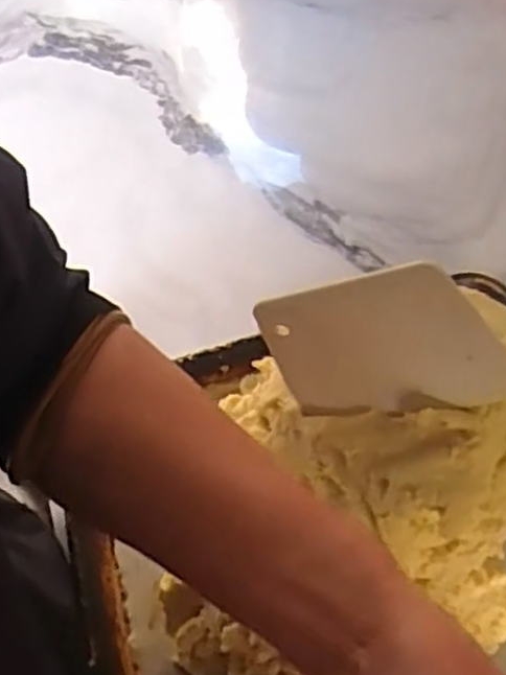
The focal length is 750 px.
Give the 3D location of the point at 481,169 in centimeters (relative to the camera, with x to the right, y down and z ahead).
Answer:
(25.7, -19.0, 83.8)

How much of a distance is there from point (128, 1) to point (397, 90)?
18.64 inches

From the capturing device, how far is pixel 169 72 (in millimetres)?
971

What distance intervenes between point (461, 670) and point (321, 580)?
5.4 centimetres

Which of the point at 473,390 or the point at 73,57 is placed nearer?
the point at 473,390

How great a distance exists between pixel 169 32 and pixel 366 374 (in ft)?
2.601

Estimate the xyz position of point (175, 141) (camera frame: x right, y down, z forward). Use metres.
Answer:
(-0.096, -0.241, 0.894)

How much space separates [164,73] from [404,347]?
2.317ft

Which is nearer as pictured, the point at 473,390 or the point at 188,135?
the point at 473,390

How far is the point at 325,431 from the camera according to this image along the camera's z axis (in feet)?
1.468

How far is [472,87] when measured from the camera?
3.016ft

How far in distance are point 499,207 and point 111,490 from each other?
598mm

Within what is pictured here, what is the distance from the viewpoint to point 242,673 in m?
0.548

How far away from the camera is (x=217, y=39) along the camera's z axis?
1037 millimetres

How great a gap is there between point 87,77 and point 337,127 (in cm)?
36.6

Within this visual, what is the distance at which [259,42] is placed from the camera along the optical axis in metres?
1.021

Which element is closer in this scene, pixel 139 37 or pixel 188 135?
pixel 188 135

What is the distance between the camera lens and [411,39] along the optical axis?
3.221 feet

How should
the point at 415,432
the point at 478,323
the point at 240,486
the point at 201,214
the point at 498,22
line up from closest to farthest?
the point at 240,486 → the point at 478,323 → the point at 415,432 → the point at 201,214 → the point at 498,22

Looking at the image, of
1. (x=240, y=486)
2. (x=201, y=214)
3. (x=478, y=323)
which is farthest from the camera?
(x=201, y=214)

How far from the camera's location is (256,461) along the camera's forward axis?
1.069 feet

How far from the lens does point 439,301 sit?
0.371m

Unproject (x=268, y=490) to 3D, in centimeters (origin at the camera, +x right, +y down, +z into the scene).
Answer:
(0.6, 5.9, 31.5)
